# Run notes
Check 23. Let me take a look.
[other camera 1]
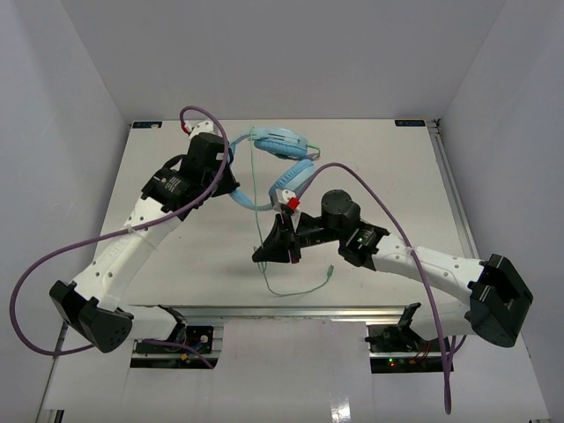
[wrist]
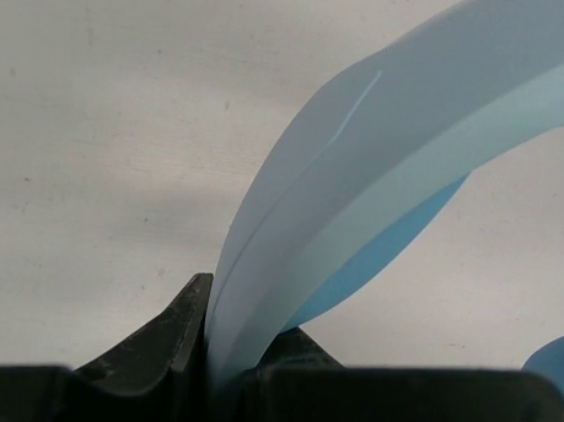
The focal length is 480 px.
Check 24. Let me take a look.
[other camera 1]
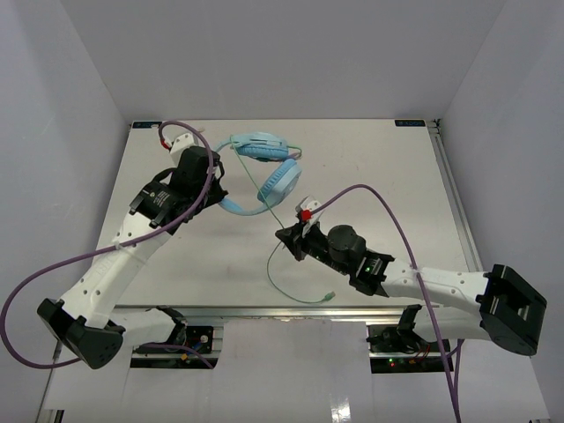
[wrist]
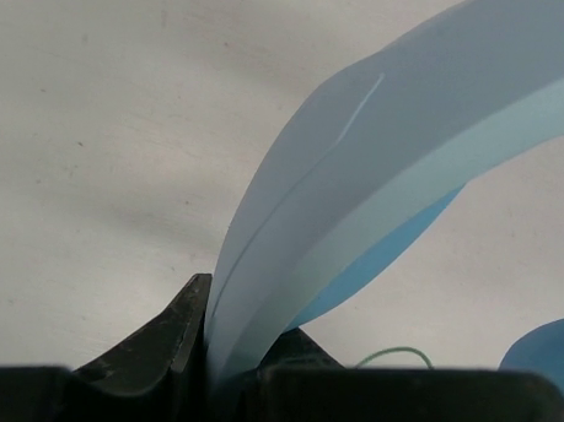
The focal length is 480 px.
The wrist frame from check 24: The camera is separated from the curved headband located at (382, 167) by 6.7cm.
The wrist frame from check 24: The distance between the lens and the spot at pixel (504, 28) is 7.1cm.
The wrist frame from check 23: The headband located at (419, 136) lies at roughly 6.6cm from the camera.
